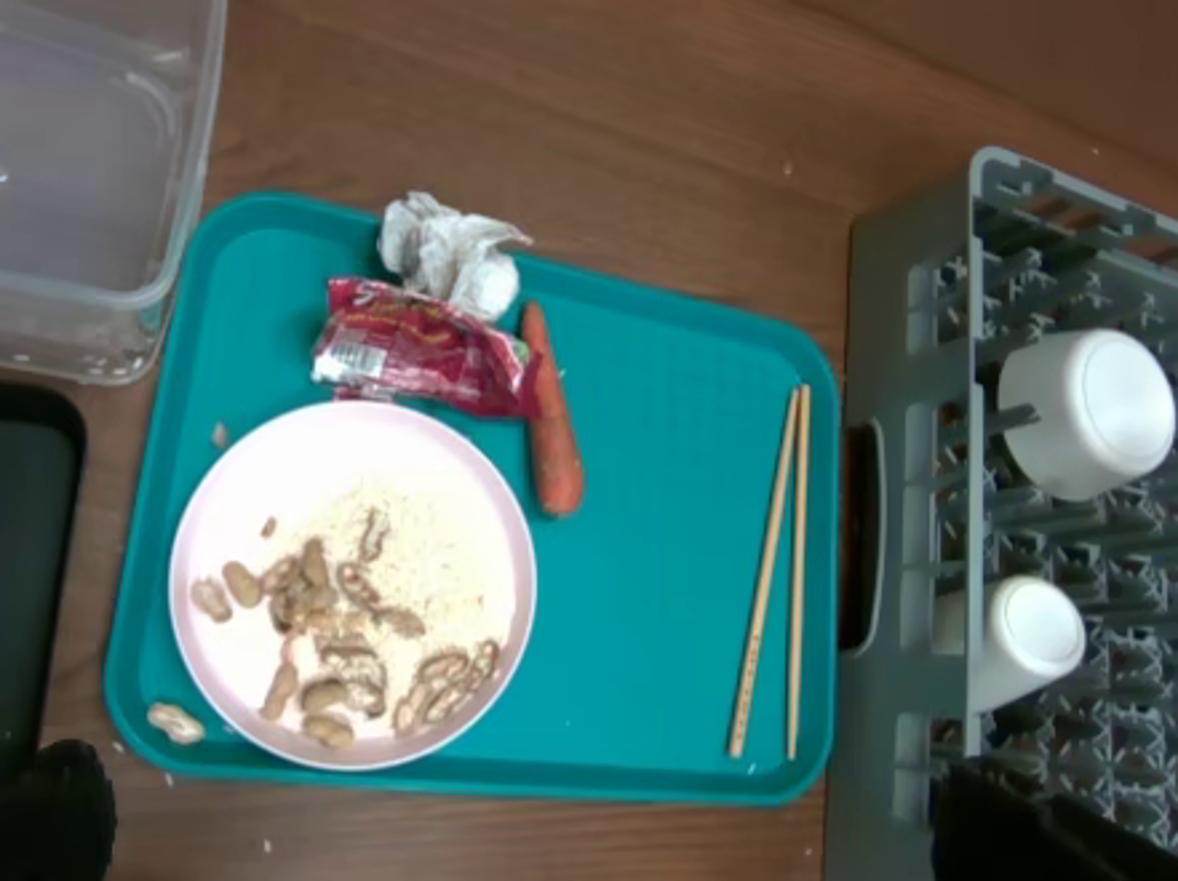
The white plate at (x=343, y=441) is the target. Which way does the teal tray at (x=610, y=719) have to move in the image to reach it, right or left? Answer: Left
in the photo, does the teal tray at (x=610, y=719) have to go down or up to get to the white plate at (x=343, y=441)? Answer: Up
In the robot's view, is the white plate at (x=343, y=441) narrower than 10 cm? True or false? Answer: False
